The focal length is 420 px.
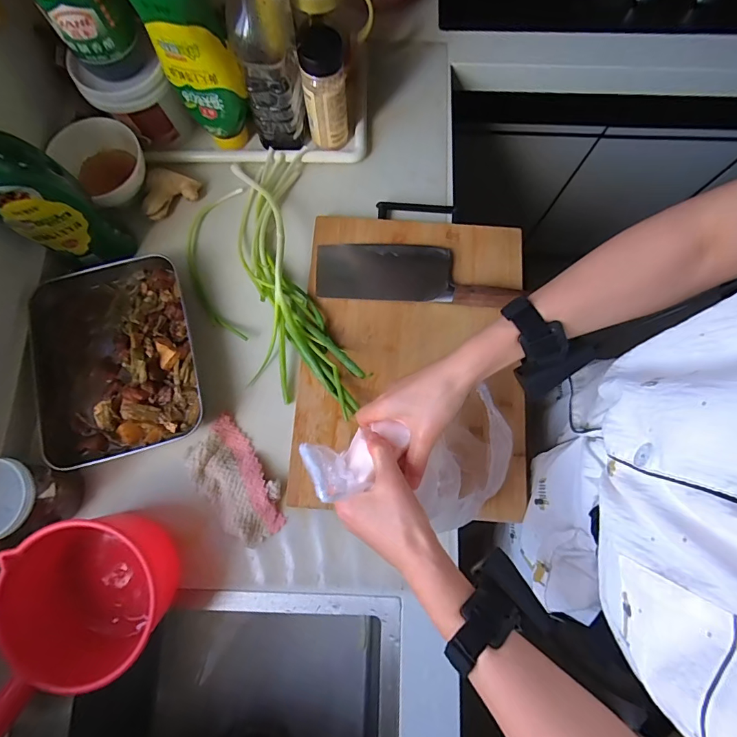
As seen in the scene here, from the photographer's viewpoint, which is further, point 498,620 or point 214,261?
point 214,261

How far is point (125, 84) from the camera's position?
55.4cm

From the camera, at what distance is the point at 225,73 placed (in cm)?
52.4

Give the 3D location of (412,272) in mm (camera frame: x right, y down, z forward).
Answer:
(61, -134, 593)

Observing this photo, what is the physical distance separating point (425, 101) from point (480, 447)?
56.9 centimetres

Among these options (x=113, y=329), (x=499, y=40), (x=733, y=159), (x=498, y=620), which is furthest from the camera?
(x=733, y=159)

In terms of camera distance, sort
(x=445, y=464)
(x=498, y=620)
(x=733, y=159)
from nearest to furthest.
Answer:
(x=498, y=620) → (x=445, y=464) → (x=733, y=159)

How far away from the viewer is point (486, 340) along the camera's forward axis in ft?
1.197

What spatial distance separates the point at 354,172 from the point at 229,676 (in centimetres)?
82.7

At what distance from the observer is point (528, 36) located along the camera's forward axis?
0.726 metres

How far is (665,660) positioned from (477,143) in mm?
992

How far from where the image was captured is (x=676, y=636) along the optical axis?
228 millimetres

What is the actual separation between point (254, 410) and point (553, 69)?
751mm

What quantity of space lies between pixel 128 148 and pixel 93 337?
288mm

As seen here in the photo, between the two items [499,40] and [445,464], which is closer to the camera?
[445,464]

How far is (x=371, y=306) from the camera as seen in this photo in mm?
580

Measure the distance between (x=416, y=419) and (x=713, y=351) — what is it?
21.9cm

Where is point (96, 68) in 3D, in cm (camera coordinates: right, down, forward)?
(-34.5, -38.0, 53.6)

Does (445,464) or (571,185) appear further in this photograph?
(571,185)

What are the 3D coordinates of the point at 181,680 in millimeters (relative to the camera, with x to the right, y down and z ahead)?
(-294, 492, 666)

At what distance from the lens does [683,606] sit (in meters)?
0.224

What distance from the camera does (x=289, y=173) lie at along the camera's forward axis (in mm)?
645

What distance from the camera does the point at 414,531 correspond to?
357 mm
